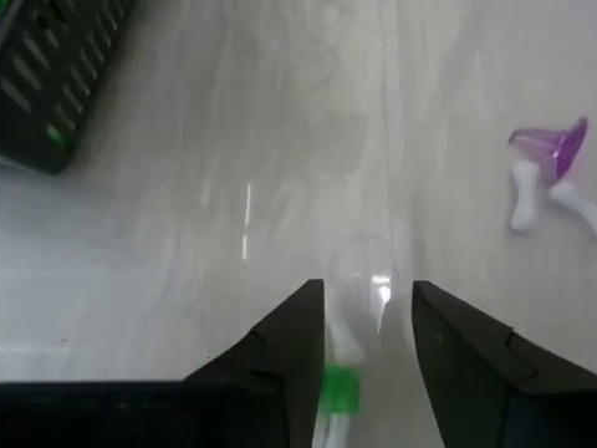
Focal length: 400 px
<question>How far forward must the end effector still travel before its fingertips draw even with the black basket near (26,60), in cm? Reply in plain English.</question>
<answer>1.2 centimeters.</answer>
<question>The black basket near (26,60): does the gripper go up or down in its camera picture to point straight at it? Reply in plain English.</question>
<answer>Up, in the image.</answer>
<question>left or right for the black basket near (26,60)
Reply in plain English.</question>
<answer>Left, I think.</answer>
